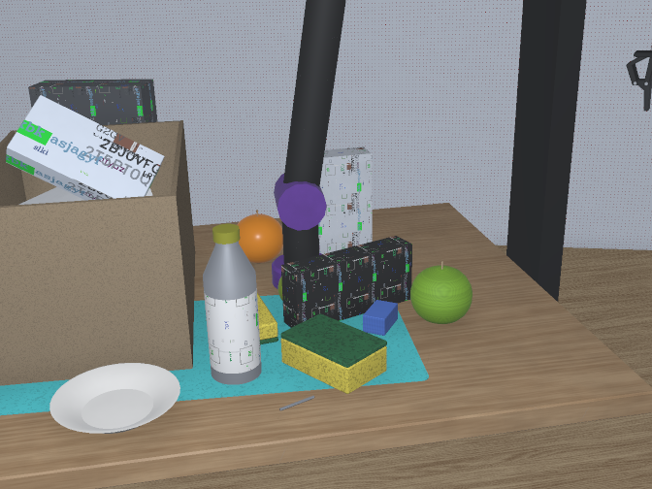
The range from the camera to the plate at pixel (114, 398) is 89.0 cm.
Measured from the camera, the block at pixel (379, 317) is 101.6 cm away.
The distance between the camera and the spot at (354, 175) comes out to 120.6 cm.
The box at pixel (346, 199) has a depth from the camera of 121.8 cm.
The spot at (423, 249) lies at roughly 129.1 cm from the camera.
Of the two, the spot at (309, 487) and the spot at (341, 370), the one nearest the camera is the spot at (341, 370).
